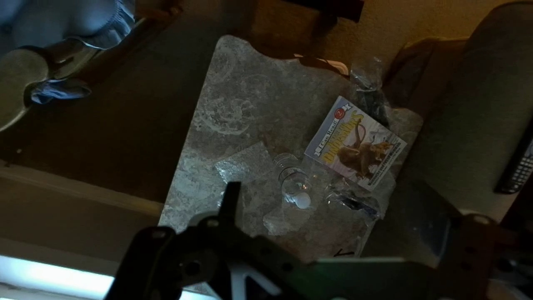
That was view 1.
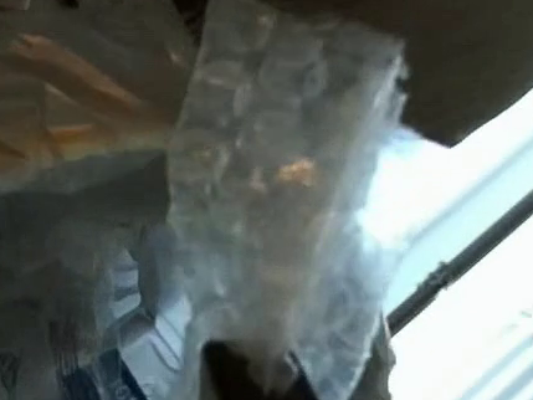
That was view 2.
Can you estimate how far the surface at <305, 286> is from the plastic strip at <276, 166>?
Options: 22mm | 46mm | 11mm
22mm
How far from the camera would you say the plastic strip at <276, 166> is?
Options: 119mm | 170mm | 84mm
170mm
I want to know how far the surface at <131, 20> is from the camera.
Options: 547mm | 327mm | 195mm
547mm
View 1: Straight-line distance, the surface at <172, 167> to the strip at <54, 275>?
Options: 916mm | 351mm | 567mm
567mm
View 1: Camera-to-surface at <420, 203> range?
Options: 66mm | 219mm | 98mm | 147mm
147mm
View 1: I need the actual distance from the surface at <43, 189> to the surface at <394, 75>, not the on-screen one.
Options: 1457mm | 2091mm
1457mm
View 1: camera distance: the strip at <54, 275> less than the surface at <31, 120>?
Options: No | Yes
Yes
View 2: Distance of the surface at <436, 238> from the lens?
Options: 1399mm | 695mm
695mm
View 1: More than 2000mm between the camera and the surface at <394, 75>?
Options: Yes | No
No
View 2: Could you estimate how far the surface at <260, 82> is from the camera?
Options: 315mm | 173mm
173mm
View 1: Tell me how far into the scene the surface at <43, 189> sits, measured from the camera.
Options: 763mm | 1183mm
1183mm
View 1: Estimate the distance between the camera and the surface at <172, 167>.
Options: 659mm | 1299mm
1299mm
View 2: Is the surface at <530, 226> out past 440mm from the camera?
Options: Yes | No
Yes
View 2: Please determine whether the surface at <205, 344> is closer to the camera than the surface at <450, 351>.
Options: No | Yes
Yes
